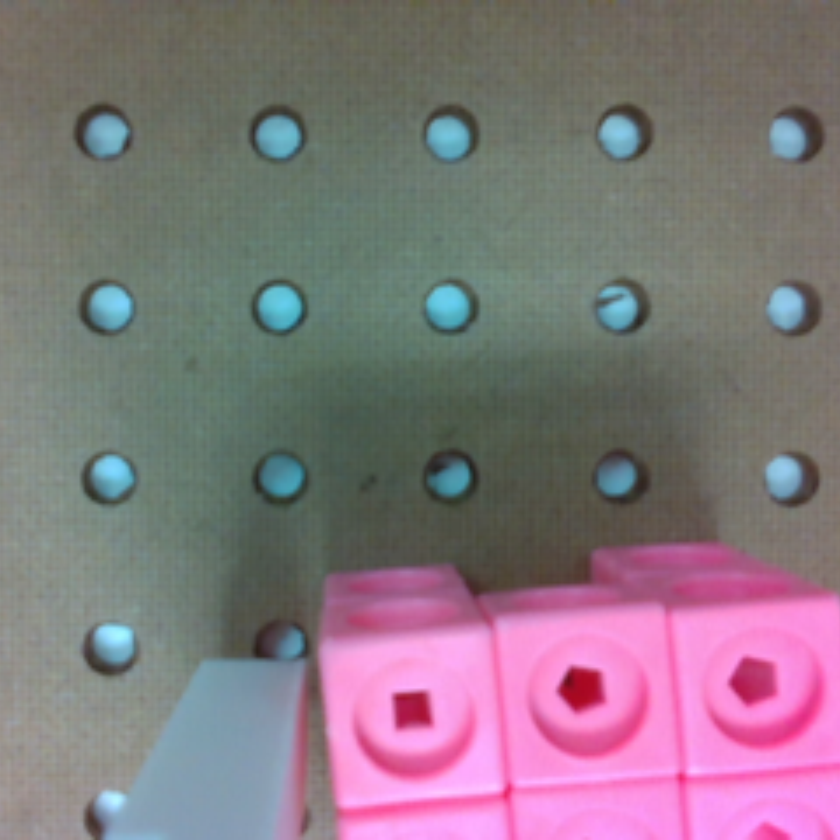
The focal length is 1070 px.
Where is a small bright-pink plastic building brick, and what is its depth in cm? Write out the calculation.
Pixel: (407, 670)
Opposite edges: (323, 694), (493, 678)
Size in pixels = sqrt((493 - 323)^2 + (694 - 678)^2) = 171 px
Physical size: about 1.9 cm
Depth = focal length * physical size / size in pixels = 1070 * 1.9 / 171 = 11.9 cm
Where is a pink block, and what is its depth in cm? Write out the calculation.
Pixel: (582, 659)
Opposite edges: (571, 589), (590, 777)
Size in pixels = sqrt((590 - 571)^2 + (777 - 589)^2) = 189 px
Physical size: about 2.2 cm
Depth = focal length * physical size / size in pixels = 1070 * 2.2 / 189 = 12.5 cm
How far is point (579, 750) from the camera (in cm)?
12.1
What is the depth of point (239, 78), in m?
0.156
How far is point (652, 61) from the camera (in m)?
0.157
